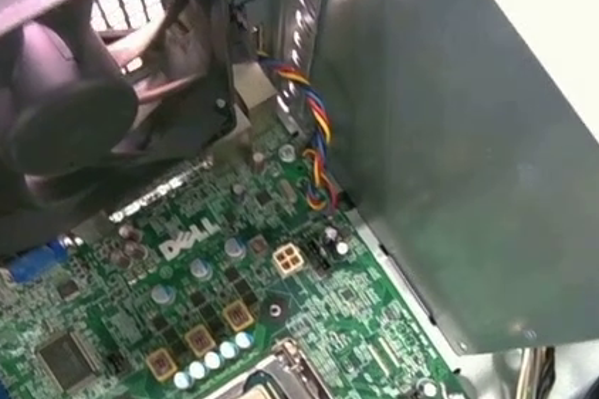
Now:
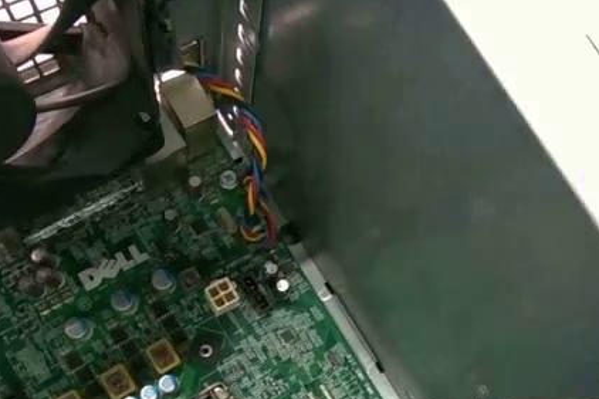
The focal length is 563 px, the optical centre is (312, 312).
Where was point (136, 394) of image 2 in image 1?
[216, 350]
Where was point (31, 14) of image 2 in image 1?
[123, 20]
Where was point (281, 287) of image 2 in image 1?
[341, 250]
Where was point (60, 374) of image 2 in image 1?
[149, 335]
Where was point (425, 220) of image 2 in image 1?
[475, 184]
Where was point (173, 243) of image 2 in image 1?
[241, 214]
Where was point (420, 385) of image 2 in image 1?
[470, 335]
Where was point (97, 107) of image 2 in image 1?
[179, 97]
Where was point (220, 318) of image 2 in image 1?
[286, 280]
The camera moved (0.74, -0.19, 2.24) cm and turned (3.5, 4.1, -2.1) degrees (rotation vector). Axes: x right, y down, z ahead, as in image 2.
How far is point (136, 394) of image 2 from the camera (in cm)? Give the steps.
In image 1: (216, 350)
Lens distortion: small
Without the rotation = (216, 350) rotated by (-3.5, -4.1, 2.1) degrees = (171, 381)
Parallax in x = 171 - 136 = 35 px
Pixels from centre = 171 - 312 = -141 px
Depth = (focal length * move right - pixels from centre * move ahead) / parallax = (563 * 0.74 - (-141) * 2.24) / 35 = (416.62 - (-315.84)) / 35 = 732.46 / 35 = 20.9 cm
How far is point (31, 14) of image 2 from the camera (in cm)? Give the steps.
In image 1: (123, 20)
Lens distortion: small
Without the rotation = (123, 20) rotated by (-3.5, -4.1, 2.1) degrees = (94, 48)
Parallax in x = 94 - 31 = 63 px
Pixels from centre = 94 - 312 = -218 px
Depth = (focal length * move right - pixels from centre * move ahead) / parallax = (563 * 0.74 - (-218) * 2.24) / 63 = (416.62 - (-488.32)) / 63 = 904.94 / 63 = 14.4 cm
